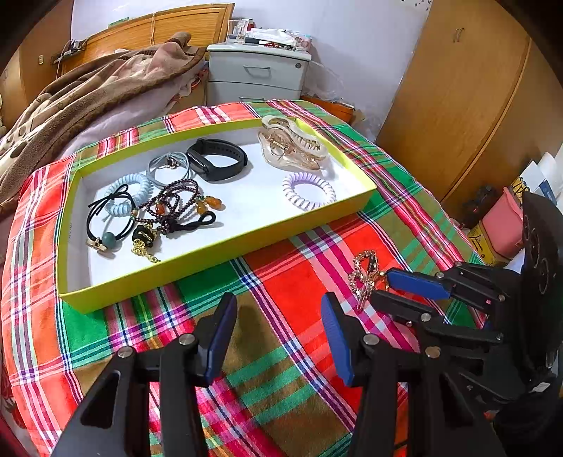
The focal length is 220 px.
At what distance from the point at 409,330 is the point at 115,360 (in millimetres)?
199

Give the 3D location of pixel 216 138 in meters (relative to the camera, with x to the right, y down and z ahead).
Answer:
(-0.071, -0.118, 0.221)

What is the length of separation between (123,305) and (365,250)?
0.671 feet

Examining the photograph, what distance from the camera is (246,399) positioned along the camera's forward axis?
0.105 metres

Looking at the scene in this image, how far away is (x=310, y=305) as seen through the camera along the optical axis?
14.8 centimetres

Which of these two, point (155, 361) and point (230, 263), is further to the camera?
point (230, 263)

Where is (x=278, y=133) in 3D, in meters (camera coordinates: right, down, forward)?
(0.000, -0.114, 0.208)

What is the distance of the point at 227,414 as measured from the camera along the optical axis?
98 millimetres

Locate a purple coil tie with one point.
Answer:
[310, 190]

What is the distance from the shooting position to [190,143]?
0.683 ft

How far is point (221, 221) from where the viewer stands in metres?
0.174

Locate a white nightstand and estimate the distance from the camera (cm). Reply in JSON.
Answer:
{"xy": [257, 74], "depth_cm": 65.5}

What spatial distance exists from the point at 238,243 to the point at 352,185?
5.68 inches

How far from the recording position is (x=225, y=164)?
217mm

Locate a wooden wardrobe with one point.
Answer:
[457, 105]

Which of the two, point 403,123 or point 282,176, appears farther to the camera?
point 403,123

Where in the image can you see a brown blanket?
[88, 95]

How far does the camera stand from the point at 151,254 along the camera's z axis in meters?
0.144

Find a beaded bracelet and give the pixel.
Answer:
(176, 204)

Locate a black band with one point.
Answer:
(218, 160)

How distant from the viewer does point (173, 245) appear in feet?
0.502

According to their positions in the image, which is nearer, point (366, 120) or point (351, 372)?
point (351, 372)

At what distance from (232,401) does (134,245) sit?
13.0 centimetres
